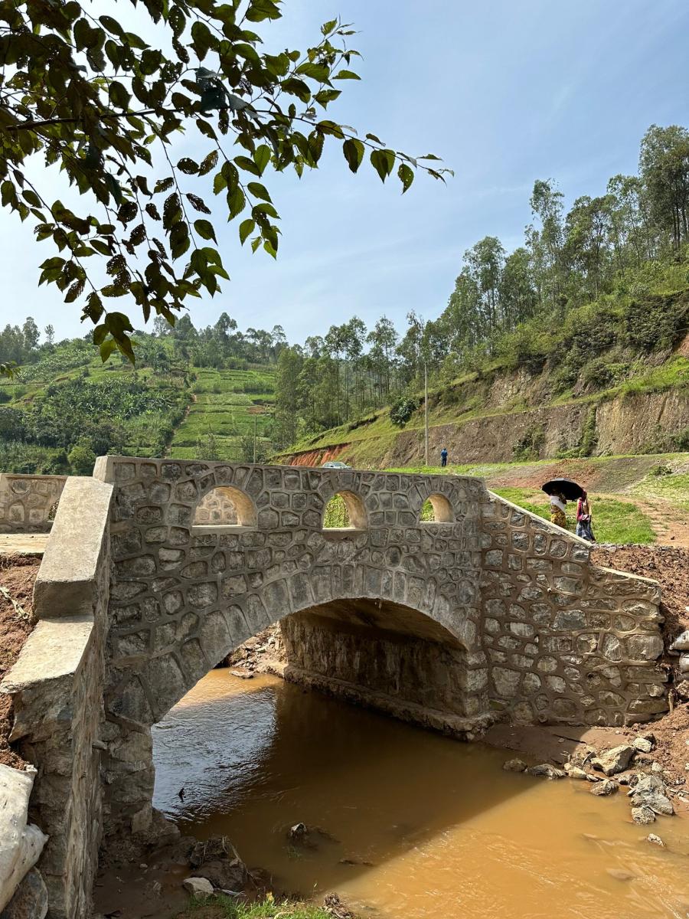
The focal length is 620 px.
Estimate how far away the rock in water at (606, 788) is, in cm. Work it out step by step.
Edges: (590, 788), (618, 787)
Physical size ≈ 33.7 cm
Apparent size = √((618 - 590)² + (788 - 787)²) = 28 px
Distance from the camera = focal length × physical size / apparent size = 620 × 33.7 / 28 = 746.2 cm
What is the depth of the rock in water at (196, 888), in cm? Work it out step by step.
Edges: (183, 885), (214, 888)
Physical size ≈ 24.4 cm
Apparent size = √((214 - 183)² + (888 - 885)²) = 31 px
Distance from the camera = focal length × physical size / apparent size = 620 × 24.4 / 31 = 488.0 cm
